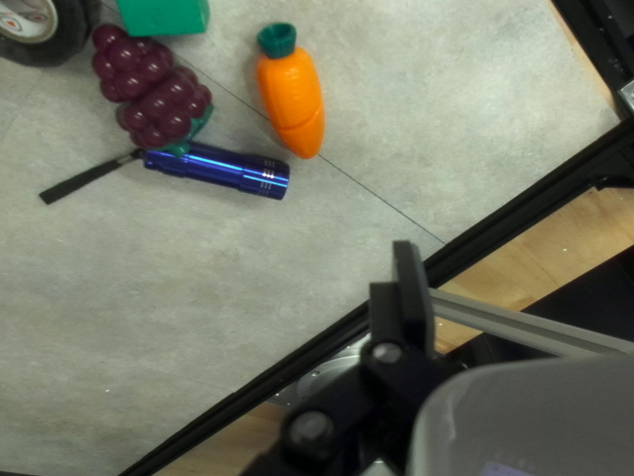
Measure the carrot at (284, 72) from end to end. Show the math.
Actual span ≈ 7.8 cm
Edge pixels: (271, 24), (309, 157)
Span in pixels = √((309 − 271)² + (157 − 24)²) = 138 px
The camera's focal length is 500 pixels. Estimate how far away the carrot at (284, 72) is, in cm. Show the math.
Distance = focal length × actual span / span in pixels = 500 × 7.8 / 138 = 28.3 cm
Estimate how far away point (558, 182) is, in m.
0.377
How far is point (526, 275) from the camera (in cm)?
47.7
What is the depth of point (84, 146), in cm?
30.9
